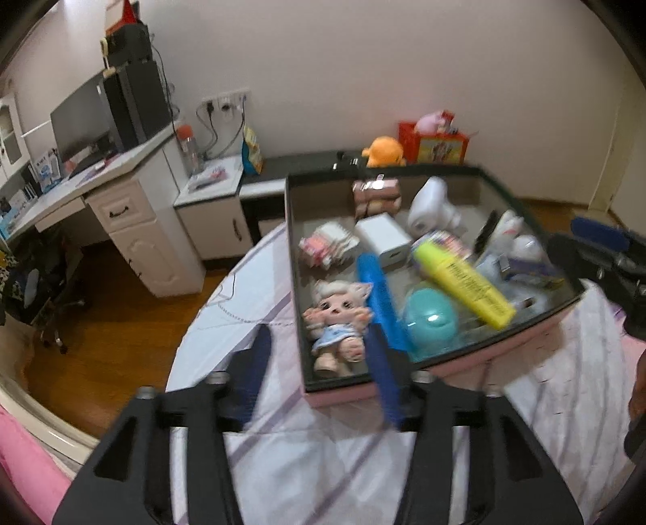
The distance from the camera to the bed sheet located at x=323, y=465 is 0.13m.
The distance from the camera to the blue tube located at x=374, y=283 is 0.20m.
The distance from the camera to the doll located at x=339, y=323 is 0.17m.
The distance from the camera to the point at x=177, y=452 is 0.13m.
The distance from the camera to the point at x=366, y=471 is 0.12m.
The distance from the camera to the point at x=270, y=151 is 1.18m.
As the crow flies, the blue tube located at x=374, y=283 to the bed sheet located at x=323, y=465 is 0.15m.
